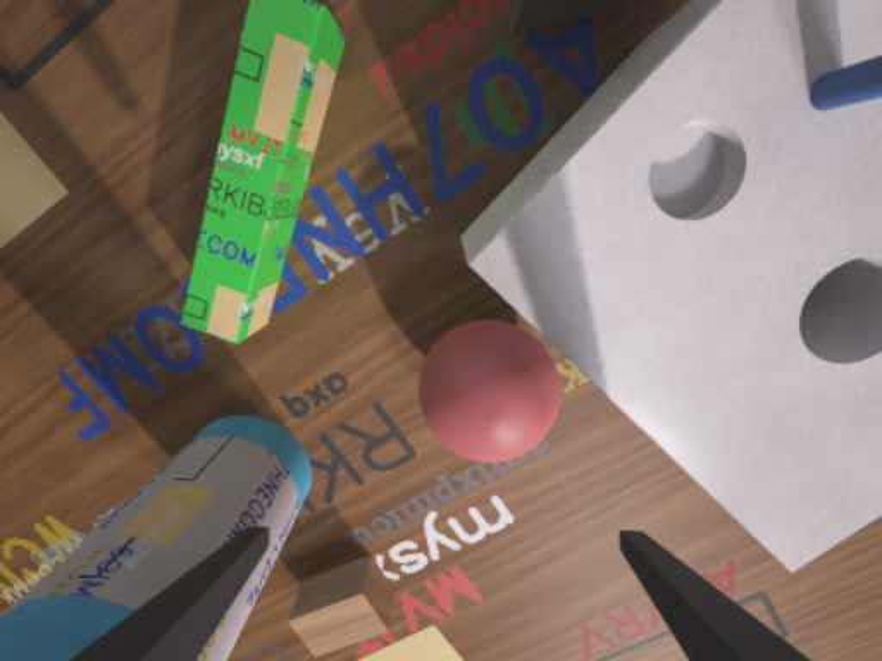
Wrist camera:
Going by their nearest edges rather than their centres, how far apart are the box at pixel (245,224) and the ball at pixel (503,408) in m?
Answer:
0.054
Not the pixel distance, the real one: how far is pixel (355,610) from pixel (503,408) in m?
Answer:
0.112
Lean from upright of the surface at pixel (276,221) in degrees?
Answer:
1
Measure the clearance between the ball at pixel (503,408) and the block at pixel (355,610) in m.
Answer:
0.075
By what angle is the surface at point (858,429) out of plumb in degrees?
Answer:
90
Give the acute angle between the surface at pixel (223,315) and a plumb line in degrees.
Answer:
90
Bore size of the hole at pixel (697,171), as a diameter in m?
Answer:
0.017
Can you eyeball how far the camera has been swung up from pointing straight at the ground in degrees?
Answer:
17
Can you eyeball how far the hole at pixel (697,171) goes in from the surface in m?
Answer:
0.006
